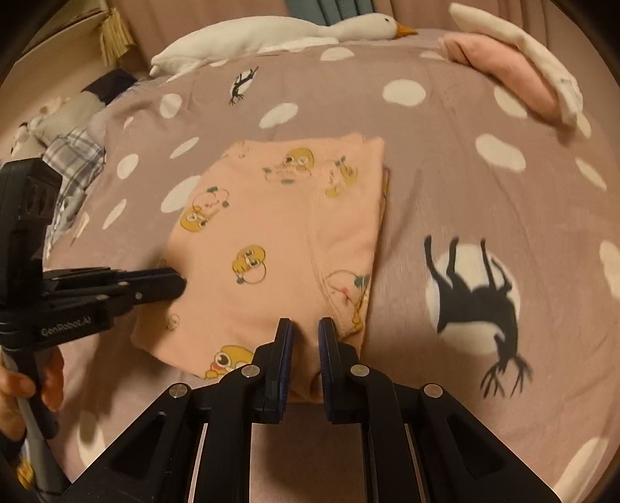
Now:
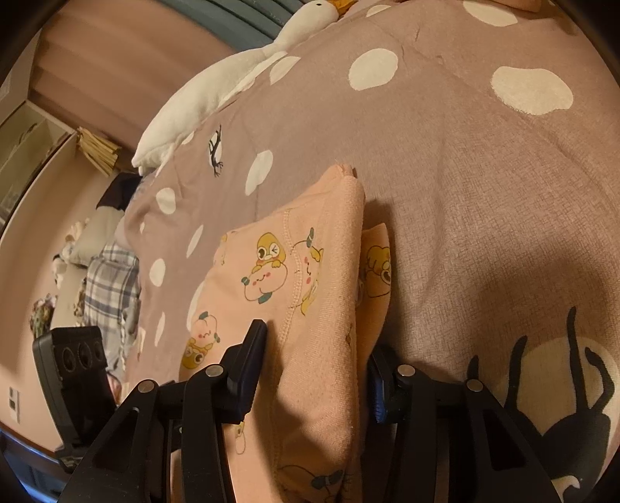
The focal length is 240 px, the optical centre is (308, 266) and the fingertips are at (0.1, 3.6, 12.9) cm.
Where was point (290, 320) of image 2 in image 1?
[316, 198]
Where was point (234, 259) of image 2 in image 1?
[255, 157]
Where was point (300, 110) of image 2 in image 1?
[335, 91]
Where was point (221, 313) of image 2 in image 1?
[235, 188]
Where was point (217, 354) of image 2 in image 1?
[224, 220]
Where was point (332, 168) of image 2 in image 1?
[356, 134]
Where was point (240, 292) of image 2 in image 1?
[259, 176]
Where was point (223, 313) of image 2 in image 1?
[237, 188]
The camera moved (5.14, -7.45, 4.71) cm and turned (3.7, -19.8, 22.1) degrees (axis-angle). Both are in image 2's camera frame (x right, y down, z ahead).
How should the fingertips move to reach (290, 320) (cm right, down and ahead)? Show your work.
Same point in image 1: (316, 198)
Lens distortion: small
With the camera's turn undone = (316, 198) rotated by (-3.7, 19.8, -22.1) degrees = (375, 197)
Shift in y = 197 − 320 = -123 px
Pixels from centre = 197 − 266 = -69 px
Depth = (focal length × move down − pixels from centre × move ahead) ÷ shift = (240 × (-7.45) − (-69) × 4.71) ÷ (-123) = (-1788 − (-324.99)) ÷ (-123) = -1463.01 ÷ (-123) = 11.9 cm
Right of the camera = (x − centre x) × depth ÷ focal length = (290 − 308) × 11.9 ÷ 240 = -0.9 cm
Down from the camera = (y − centre y) × depth ÷ focal length = (320 − 266) × 11.9 ÷ 240 = 2.7 cm
Offset = (right, down, depth) − fingertips = (-0.9, 2.7, 11.9) − (0.1, 3.6, 12.9) = (-1.0, -0.9, -1.0) cm
Between the fingers? maybe
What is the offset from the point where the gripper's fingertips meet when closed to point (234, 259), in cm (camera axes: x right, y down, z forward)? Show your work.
Same point in image 1: (255, 157)
Lens distortion: too large to triangulate
Estimated depth ≈ 18.5 cm
Right of the camera ≈ -5.9 cm
Down from the camera ≈ -0.5 cm
Offset = (right, down, depth) − fingertips = (-5.9, -0.5, 18.5) − (0.1, 3.6, 12.9) = (-6.0, -4.1, 5.6) cm
Between the fingers? no
